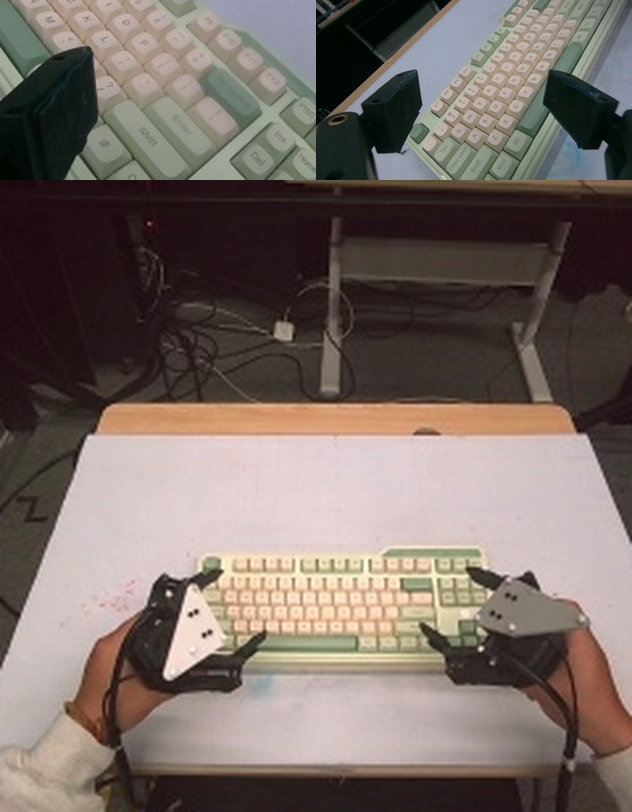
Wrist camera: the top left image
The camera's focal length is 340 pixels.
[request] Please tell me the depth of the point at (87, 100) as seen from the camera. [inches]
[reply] Its depth is about 3.8 inches.
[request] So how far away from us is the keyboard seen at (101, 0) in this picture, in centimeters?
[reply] Roughly 21.8 centimeters from the viewpoint.
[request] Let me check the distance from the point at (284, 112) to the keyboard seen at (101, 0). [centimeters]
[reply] That's roughly 13.4 centimeters.
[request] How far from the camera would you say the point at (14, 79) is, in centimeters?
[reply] About 18.4 centimeters.
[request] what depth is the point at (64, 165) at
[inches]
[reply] Looks like 3.2 inches.
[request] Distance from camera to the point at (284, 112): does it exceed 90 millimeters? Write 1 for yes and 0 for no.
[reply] 1
